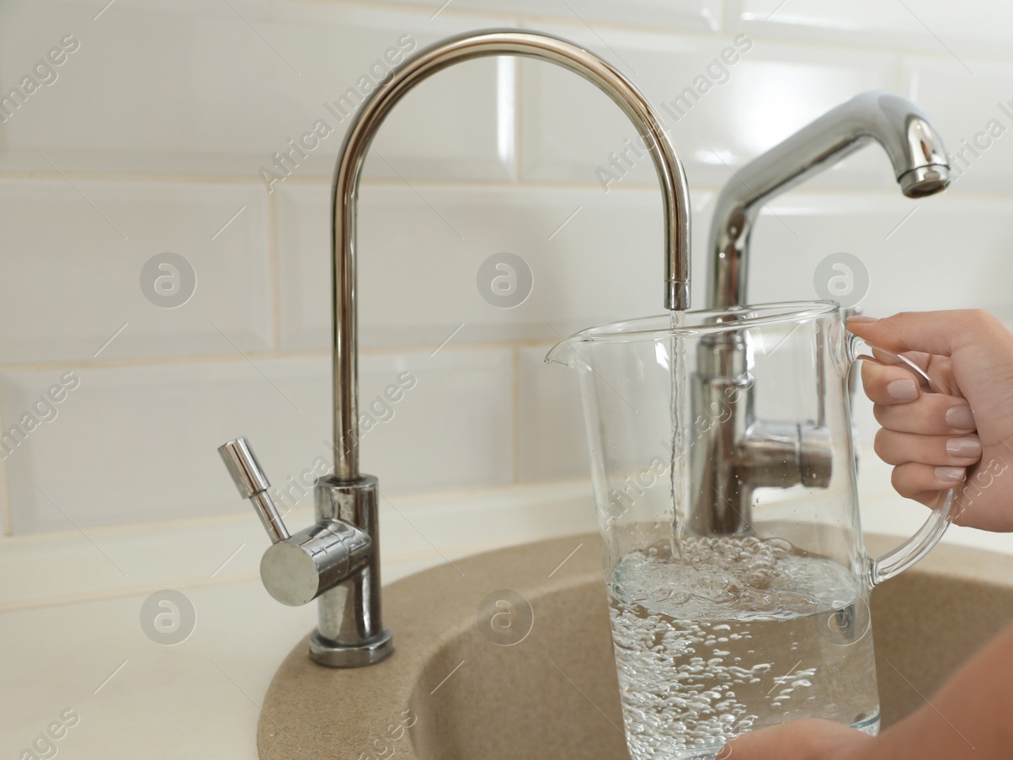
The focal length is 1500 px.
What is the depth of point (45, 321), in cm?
80.6
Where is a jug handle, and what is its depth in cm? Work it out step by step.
Position in the image: (946, 503)
Edge pixels: (884, 350), (914, 562)
Size in the image = √((914 − 884)² + (562 − 350)²) = 214 px
True size ≈ 10.1 cm
Distance = focal length × true size ÷ size in the image = 1500 × 10.1 ÷ 214 = 70.8 cm
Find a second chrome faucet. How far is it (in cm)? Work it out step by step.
Position in the image: (725, 353)
Edge pixels: (701, 532), (859, 94)
Size in the image = √((859 − 701)² + (532 − 94)²) = 466 px
True size ≈ 22.9 cm
Distance = focal length × true size ÷ size in the image = 1500 × 22.9 ÷ 466 = 73.7 cm
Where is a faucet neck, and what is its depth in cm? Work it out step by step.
Position in the image: (365, 139)
Edge pixels: (333, 313), (624, 78)
Size in the image = √((624 − 333)² + (313 − 78)²) = 374 px
True size ≈ 18.0 cm
Distance = focal length × true size ÷ size in the image = 1500 × 18.0 ÷ 374 = 72.2 cm
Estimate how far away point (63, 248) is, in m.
0.80
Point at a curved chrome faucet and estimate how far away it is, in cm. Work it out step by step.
Position in the image: (354, 494)
Edge pixels: (311, 655), (559, 40)
Size in the image = √((559 − 311)² + (655 − 40)²) = 663 px
True size ≈ 32.0 cm
Distance = focal length × true size ÷ size in the image = 1500 × 32.0 ÷ 663 = 72.4 cm
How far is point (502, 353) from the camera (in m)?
0.93
